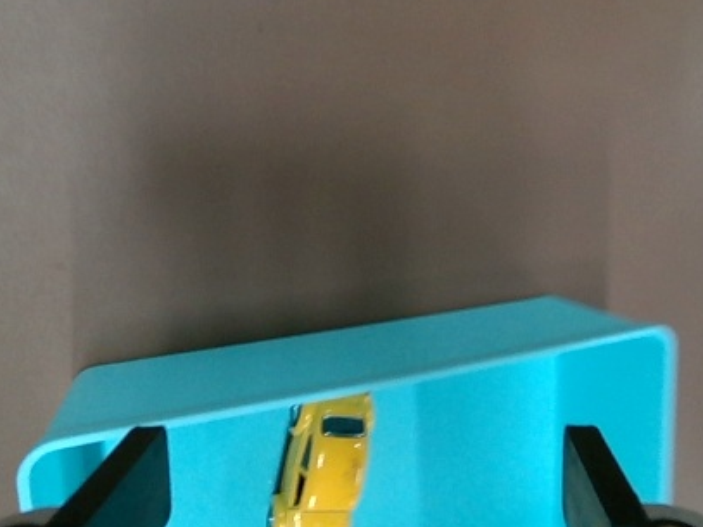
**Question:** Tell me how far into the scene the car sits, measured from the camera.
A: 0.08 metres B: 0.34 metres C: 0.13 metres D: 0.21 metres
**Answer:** B

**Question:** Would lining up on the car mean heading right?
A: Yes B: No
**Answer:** B

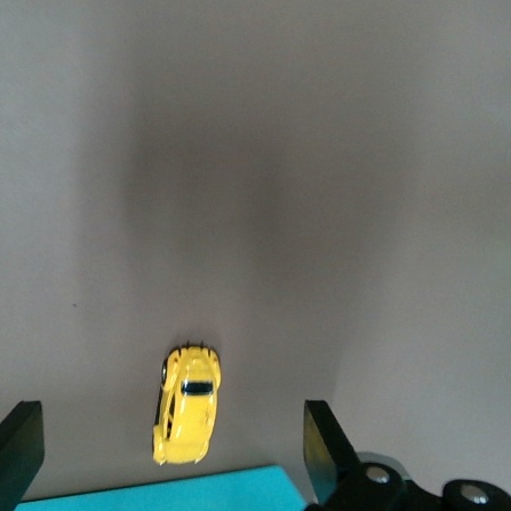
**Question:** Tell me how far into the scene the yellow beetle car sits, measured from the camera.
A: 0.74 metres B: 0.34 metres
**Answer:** B

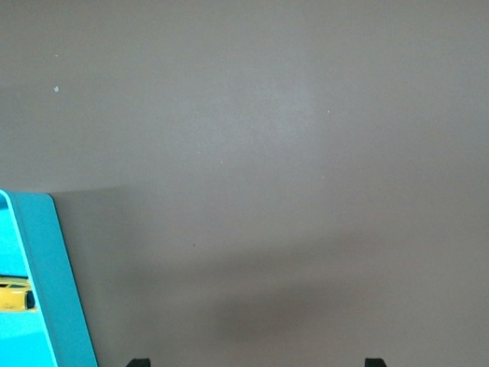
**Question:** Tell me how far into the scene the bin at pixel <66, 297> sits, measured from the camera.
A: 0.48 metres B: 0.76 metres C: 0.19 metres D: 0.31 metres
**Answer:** A

